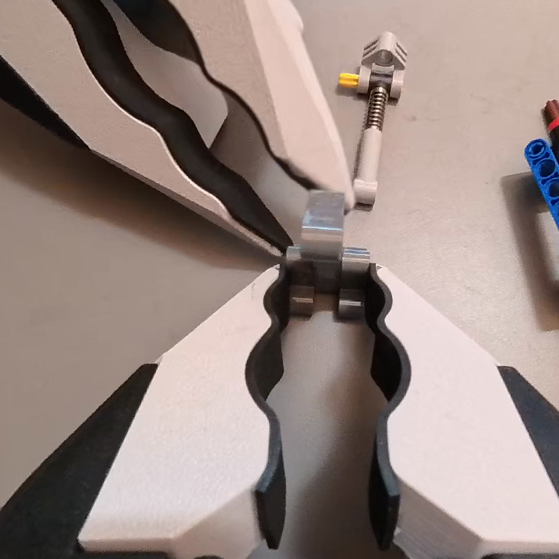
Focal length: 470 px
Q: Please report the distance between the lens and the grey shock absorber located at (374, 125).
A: 16.6 cm.
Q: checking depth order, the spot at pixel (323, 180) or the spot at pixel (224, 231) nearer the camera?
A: The spot at pixel (323, 180).
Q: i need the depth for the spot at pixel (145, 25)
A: 16.6 cm.
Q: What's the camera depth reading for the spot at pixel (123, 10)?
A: 16.5 cm.
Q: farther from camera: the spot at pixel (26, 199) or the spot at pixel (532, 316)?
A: The spot at pixel (26, 199).
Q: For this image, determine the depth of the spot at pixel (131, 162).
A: 14.4 cm.
